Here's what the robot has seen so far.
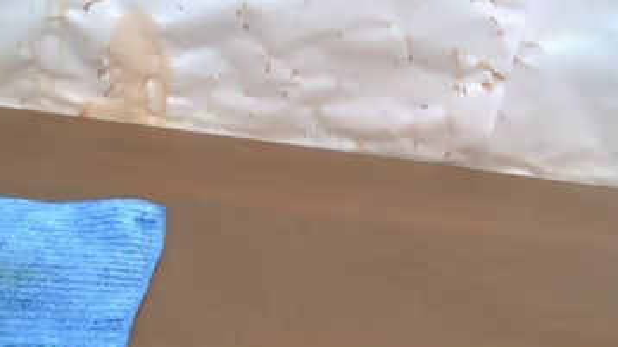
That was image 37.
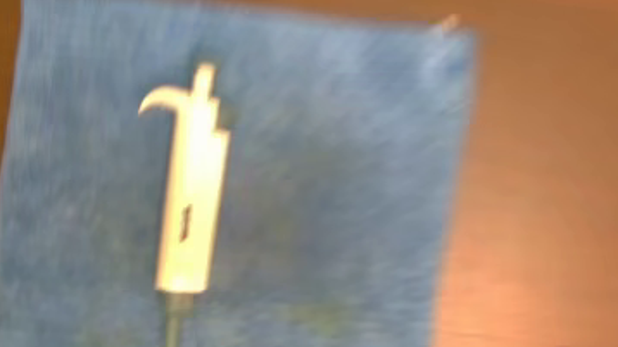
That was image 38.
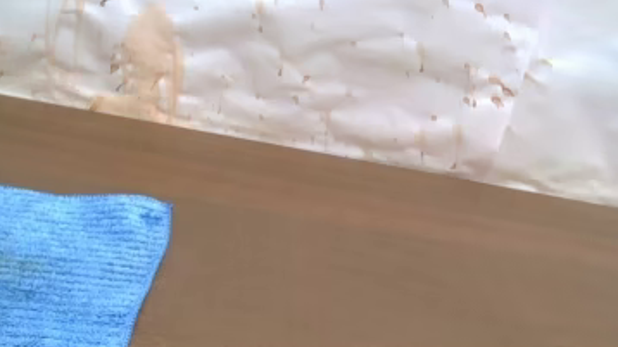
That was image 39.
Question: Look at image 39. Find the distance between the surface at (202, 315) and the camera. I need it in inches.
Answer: I'd estimate 14.1 in.

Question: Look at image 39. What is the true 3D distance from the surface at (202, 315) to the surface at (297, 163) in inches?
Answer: 10.3 in or so.

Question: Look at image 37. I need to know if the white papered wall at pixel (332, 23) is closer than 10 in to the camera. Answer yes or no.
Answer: no

